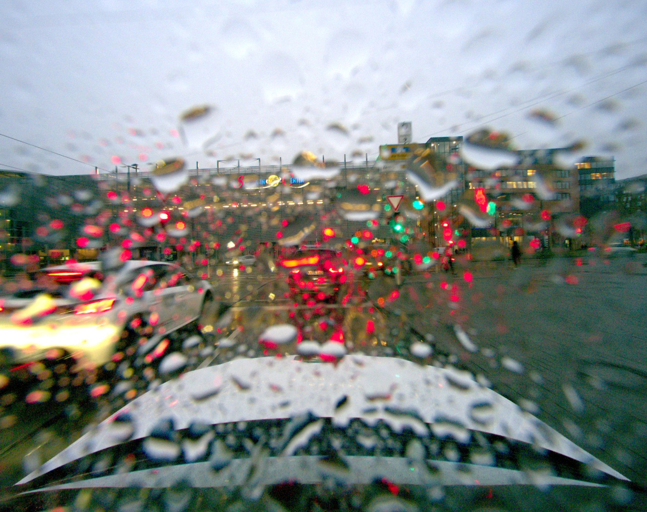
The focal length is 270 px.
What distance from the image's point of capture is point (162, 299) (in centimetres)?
421

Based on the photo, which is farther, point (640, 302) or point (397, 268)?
point (397, 268)

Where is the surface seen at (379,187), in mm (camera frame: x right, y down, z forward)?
(2480, -3048, 12402)

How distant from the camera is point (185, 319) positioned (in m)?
5.17

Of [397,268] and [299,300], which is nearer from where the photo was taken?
[299,300]

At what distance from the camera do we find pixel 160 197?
36.2 ft

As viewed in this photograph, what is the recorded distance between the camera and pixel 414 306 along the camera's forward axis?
7.23 metres

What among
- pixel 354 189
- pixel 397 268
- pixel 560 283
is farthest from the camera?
pixel 397 268

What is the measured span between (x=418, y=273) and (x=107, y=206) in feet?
276

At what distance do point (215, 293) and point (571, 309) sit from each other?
7.54m

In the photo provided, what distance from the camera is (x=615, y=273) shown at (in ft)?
38.8

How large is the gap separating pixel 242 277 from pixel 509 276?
563 inches

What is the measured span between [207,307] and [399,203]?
932cm

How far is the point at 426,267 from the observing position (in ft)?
39.8

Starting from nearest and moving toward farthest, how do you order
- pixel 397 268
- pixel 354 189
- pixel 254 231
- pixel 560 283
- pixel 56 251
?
pixel 560 283, pixel 354 189, pixel 397 268, pixel 254 231, pixel 56 251

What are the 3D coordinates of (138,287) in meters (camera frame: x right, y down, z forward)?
(-2.64, 0.44, 3.79)

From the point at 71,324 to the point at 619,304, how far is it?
32.5ft

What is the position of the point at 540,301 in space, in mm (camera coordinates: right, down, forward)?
(5263, 1084, 6883)

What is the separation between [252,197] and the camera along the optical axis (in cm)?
6674

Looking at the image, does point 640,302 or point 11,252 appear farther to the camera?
point 11,252

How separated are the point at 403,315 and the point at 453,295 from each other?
292cm

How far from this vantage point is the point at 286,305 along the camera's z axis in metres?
8.03

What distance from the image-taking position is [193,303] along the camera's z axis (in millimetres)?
5272
